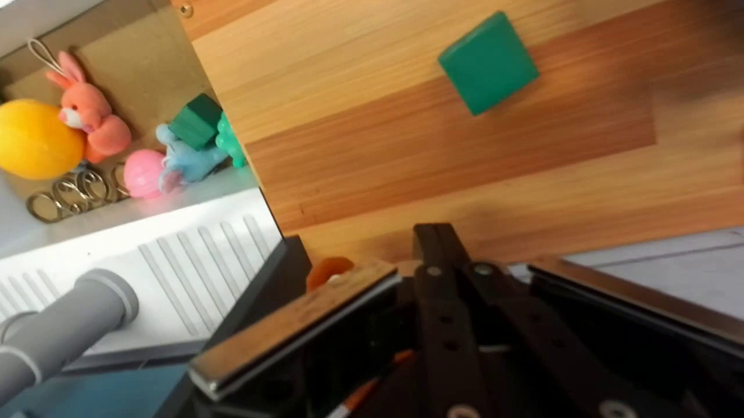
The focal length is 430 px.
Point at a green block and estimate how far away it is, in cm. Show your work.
Position in the image: (486, 62)
Edge pixels: (468, 33), (508, 95)
Apparent span = √((508 − 468)² + (95 − 33)²) = 74 px
Physical span ≈ 2.9 cm
Distance = focal length × physical span ÷ apparent span = 430 × 2.9 ÷ 74 = 16.9 cm
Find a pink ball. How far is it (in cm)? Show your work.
Position in the image: (143, 166)
Edge pixels: (141, 197), (145, 149)
Apparent span = √((145 − 141)² + (197 − 149)²) = 48 px
Physical span ≈ 3.9 cm
Distance = focal length × physical span ÷ apparent span = 430 × 3.9 ÷ 48 = 34.9 cm
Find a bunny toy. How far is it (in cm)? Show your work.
Position in the image: (86, 115)
Edge pixels: (47, 49), (113, 154)
Apparent span = √((113 − 47)² + (154 − 49)²) = 124 px
Physical span ≈ 9.8 cm
Distance = focal length × physical span ÷ apparent span = 430 × 9.8 ÷ 124 = 34.0 cm
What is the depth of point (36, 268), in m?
0.34
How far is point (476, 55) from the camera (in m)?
0.17
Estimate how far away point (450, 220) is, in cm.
22.7
